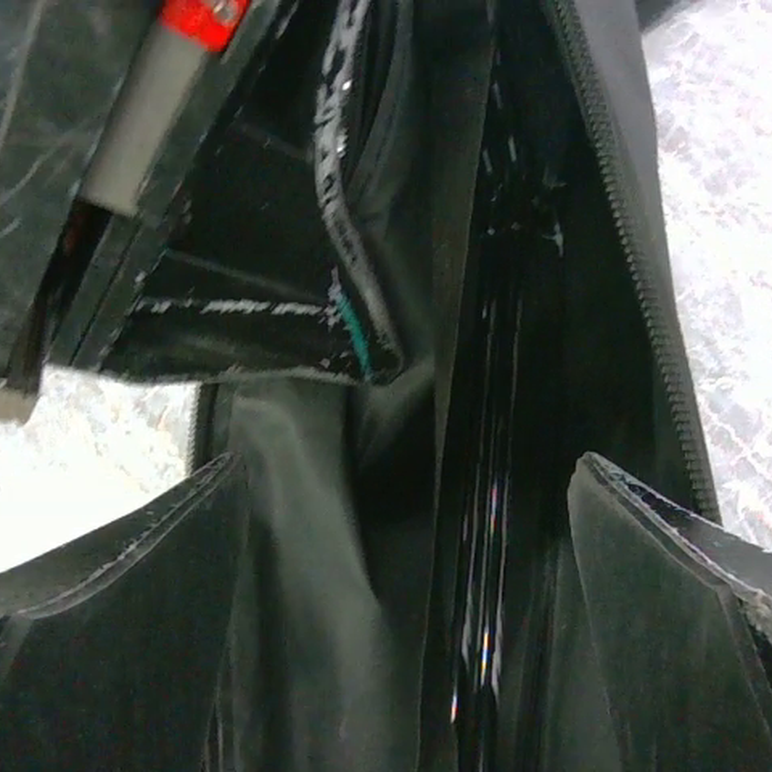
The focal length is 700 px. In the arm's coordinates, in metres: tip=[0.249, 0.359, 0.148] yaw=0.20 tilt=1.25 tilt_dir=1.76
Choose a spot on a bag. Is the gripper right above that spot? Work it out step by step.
Bag: pixel (492, 631)
Going straight down, the gripper lands at: (398, 552)
Offset right in the picture ≈ 0.036 m
Offset up in the picture ≈ -0.031 m
Picture right, in the arm's axes = (cos(yaw), sin(yaw)) = (cos(0.20), sin(0.20)) = (0.980, 0.199)
Picture up, in the arm's axes = (-sin(yaw), cos(yaw)) = (-0.199, 0.980)
Move = offset right × picture right + offset up × picture up = 0.036 × (0.980, 0.199) + (-0.031) × (-0.199, 0.980) = (0.041, -0.023) m
Target = tip + move = (0.249, 0.359) + (0.041, -0.023) = (0.290, 0.336) m
Distance to move = √(0.041² + (-0.023)²) = 0.047 m
Lined up (within 0.02 m)? 0.047 ≥ 0.02, so no
